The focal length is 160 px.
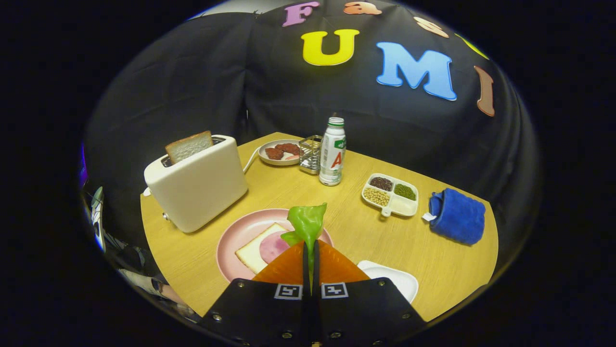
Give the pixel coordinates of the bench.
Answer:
(365, 231)

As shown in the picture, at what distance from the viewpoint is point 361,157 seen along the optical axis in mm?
618

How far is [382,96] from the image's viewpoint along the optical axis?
54.5 cm

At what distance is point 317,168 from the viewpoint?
1.596 ft

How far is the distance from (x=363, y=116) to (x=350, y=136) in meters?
0.135

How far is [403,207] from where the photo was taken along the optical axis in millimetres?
344

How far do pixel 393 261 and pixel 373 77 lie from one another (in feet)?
2.500

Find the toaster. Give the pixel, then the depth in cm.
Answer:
(199, 186), 25.8 cm

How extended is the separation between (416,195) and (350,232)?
235 millimetres

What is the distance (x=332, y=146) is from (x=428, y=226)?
0.340 m

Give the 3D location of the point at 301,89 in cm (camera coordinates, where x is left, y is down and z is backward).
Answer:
(5.5, -56.3, -73.0)

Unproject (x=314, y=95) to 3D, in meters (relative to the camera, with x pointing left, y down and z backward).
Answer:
(-0.012, -0.502, -0.714)

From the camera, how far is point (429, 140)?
0.522 metres

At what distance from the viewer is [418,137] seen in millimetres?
547

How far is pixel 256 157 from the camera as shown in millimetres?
605

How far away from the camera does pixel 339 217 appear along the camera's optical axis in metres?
0.347

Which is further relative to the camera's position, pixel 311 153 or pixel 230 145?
pixel 311 153

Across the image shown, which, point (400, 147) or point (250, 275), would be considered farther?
point (400, 147)

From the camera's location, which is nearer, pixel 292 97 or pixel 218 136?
pixel 218 136
